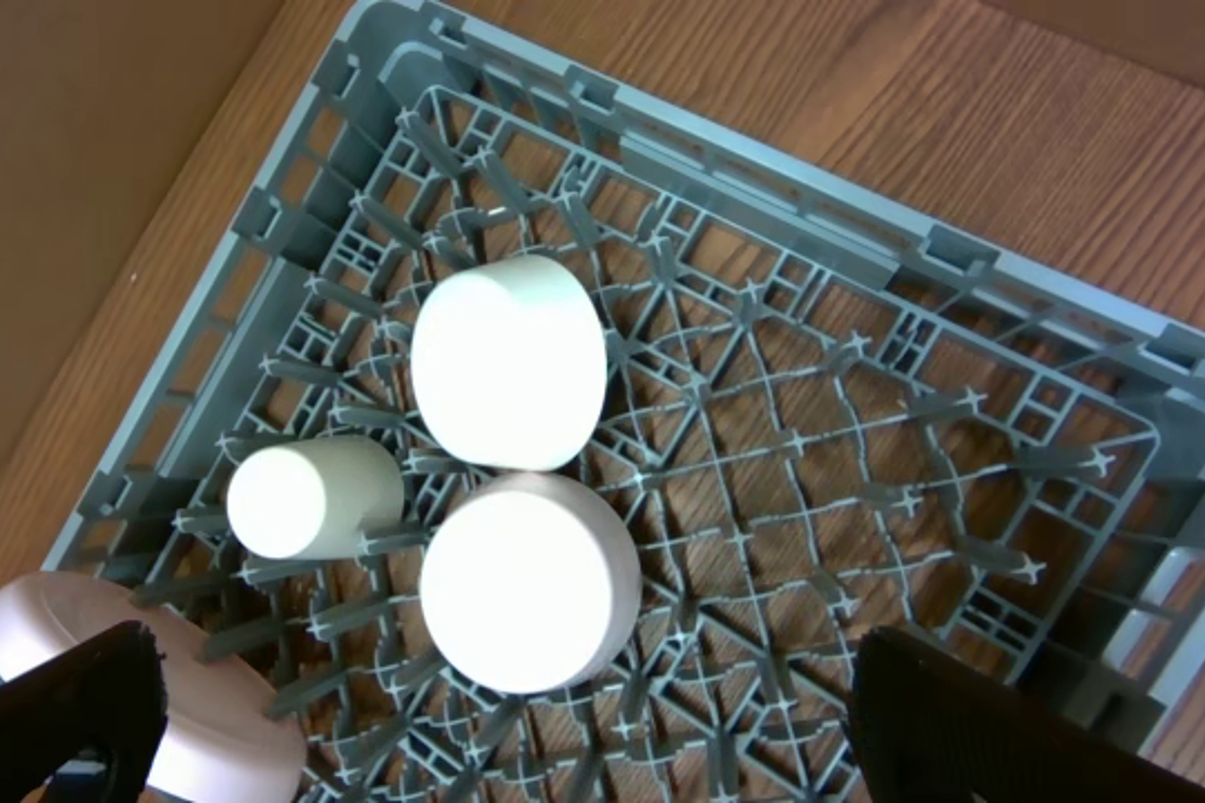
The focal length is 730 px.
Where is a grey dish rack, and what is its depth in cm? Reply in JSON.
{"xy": [904, 447], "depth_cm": 39.1}
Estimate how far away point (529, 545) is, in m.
0.358
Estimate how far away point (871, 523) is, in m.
0.391
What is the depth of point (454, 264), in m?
0.470
